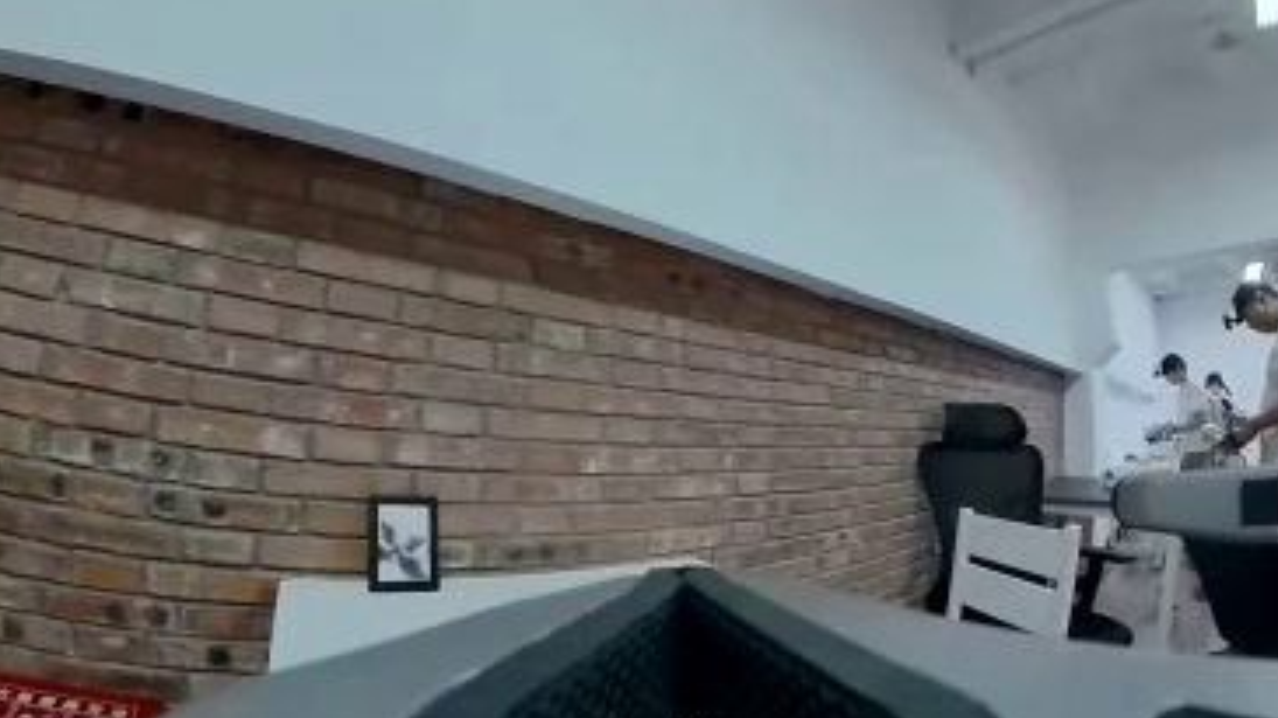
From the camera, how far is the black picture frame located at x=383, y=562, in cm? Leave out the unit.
70.8
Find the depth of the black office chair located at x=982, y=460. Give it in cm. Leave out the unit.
164.7
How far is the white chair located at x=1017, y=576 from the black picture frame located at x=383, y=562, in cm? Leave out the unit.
131.6
